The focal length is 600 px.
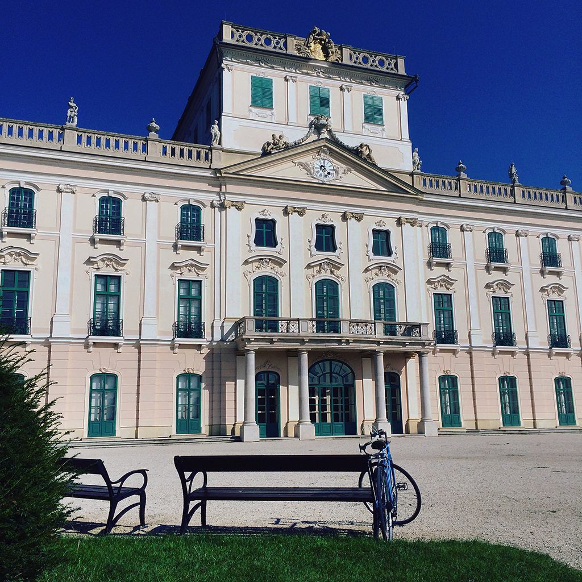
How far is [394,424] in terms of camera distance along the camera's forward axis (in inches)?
1091

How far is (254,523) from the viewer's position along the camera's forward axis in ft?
26.6

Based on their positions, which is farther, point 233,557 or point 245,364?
point 245,364

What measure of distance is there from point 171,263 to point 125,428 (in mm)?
7092

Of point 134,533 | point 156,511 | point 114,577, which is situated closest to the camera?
point 114,577

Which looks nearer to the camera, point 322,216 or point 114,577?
point 114,577

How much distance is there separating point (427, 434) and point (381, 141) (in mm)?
14761

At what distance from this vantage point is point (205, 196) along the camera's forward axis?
27.0m

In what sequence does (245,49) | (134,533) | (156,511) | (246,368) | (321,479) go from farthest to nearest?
1. (245,49)
2. (246,368)
3. (321,479)
4. (156,511)
5. (134,533)

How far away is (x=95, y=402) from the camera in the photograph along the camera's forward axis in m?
23.7

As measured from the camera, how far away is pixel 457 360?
1158 inches

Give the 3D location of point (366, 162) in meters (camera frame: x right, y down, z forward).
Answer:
(3.67, -6.25, 29.30)

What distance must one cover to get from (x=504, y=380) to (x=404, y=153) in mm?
12670

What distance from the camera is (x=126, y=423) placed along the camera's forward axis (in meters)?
24.0

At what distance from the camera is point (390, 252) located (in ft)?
96.2

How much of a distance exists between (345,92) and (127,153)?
11640mm

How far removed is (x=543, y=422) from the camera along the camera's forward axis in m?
30.1

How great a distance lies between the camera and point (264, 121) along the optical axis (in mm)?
28938

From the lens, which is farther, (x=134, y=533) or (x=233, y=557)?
(x=134, y=533)

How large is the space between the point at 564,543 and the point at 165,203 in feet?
73.3

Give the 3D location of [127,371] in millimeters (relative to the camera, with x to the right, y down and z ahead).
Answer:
(-6622, 3259, 24359)

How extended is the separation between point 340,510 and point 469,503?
210cm

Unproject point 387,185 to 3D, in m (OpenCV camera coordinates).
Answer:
(4.79, -5.24, 29.72)
